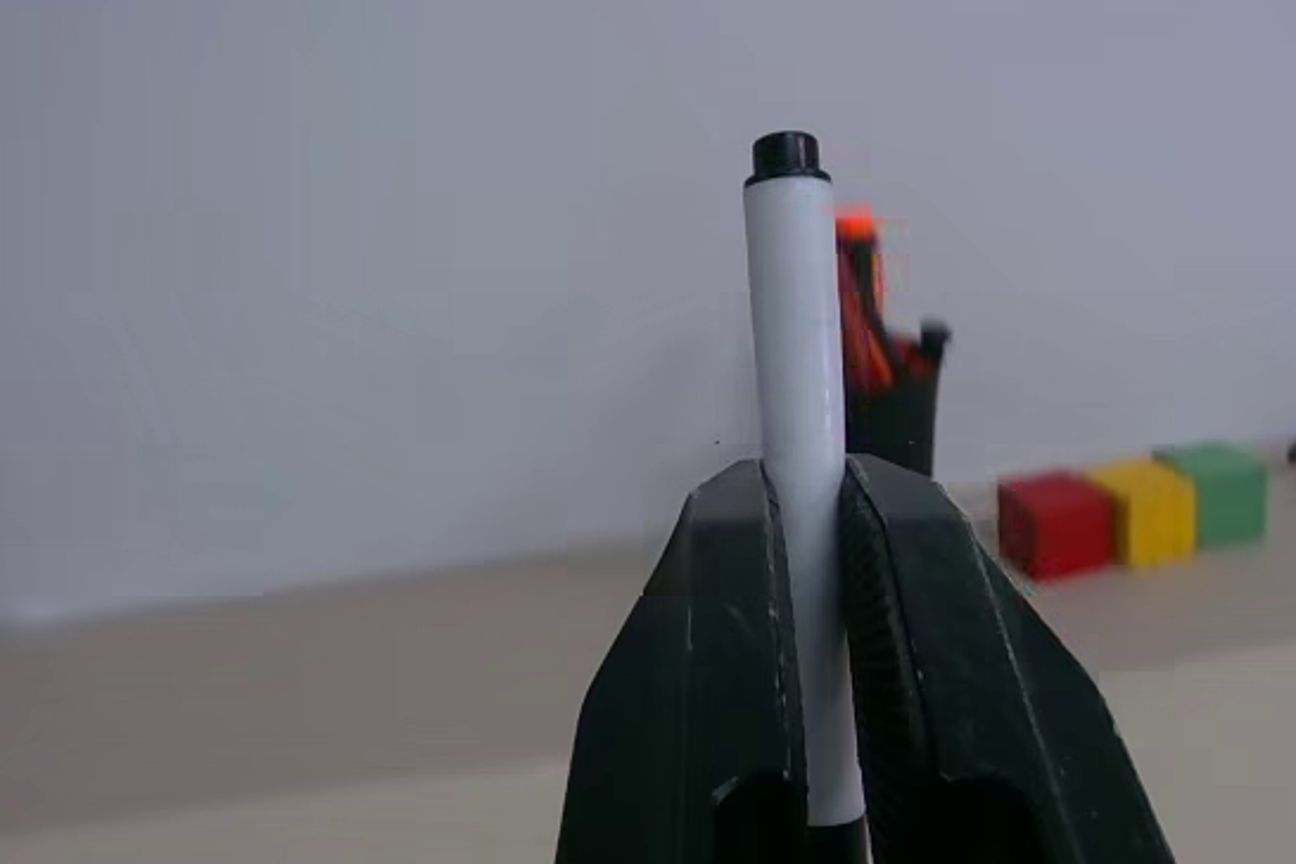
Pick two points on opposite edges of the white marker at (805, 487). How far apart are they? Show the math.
Actual size ≈ 7.1 cm
Opposite edges: (784, 133), (826, 825)
Size in pixels = √((826 - 784)² + (825 - 133)²) = 693 px
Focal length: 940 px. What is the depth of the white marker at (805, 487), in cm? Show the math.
Depth = focal length × actual size / size in pixels = 940 × 7.1 / 693 = 9.6 cm
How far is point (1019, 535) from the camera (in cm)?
47.3
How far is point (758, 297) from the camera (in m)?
0.100
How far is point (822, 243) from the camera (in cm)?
9.9
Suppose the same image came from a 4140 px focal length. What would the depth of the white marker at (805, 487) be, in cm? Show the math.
Depth = focal length × actual size / size in pixels = 4140 × 7.1 / 693 = 42.4 cm
